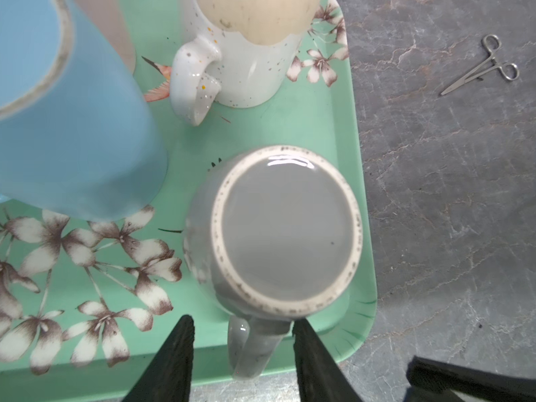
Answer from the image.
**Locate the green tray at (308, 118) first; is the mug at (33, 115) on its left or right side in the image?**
Left.

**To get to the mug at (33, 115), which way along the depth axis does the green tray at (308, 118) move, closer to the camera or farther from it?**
Closer.

